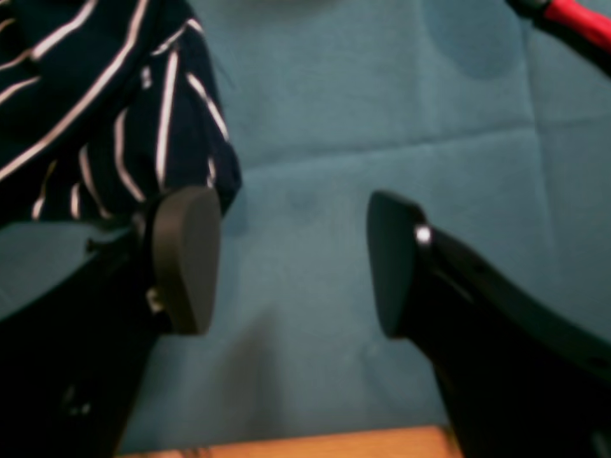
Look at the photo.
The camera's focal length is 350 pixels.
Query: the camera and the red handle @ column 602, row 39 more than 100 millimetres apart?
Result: yes
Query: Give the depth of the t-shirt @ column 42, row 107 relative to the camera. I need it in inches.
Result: Roughly 7.0 inches from the viewpoint.
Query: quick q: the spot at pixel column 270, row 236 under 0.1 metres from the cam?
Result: no
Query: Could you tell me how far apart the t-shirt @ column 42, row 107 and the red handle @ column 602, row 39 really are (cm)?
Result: Around 31.8 centimetres.
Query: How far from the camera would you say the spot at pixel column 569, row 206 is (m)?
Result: Roughly 0.213 metres from the viewpoint.
